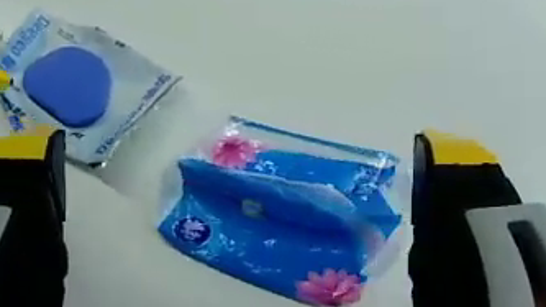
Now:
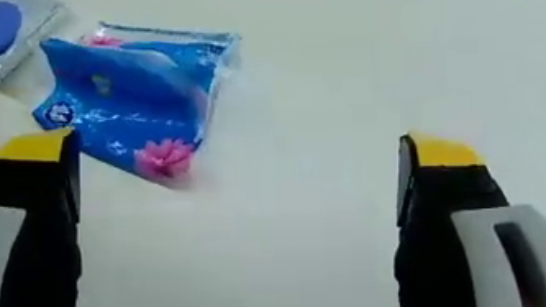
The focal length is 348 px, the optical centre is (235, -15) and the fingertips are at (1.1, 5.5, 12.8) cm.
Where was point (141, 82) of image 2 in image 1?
[304, 214]
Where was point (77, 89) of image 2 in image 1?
[215, 205]
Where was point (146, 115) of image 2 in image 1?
[302, 242]
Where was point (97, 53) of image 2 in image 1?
[250, 180]
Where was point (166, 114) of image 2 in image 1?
[327, 243]
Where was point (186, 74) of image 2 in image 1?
[364, 216]
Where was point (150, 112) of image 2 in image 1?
[306, 239]
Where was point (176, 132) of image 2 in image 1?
[337, 261]
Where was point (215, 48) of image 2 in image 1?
[372, 169]
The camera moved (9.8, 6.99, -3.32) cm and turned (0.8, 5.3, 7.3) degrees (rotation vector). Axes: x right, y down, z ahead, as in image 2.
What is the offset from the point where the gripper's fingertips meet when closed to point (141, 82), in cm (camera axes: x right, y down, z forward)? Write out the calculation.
Same point in image 1: (304, 214)
Lens distortion: too large to triangulate
Estimated depth ≈ 19.9 cm
Right of the camera ≈ -5.7 cm
Down from the camera ≈ 5.9 cm
From the fingertips = (right, down, depth) - fingertips = (-5.7, 5.9, 19.9) - (1.1, 5.5, 12.8) = (-6.8, 0.4, 7.1) cm
Between the fingers? no
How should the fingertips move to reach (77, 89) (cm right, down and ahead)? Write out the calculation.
Same point in image 1: (215, 205)
Lens distortion: too large to triangulate
Estimated depth ≈ 21.9 cm
Right of the camera ≈ -11.1 cm
Down from the camera ≈ 7.3 cm
From the fingertips = (right, down, depth) - fingertips = (-11.1, 7.3, 21.9) - (1.1, 5.5, 12.8) = (-12.2, 1.8, 9.1) cm
Between the fingers? no
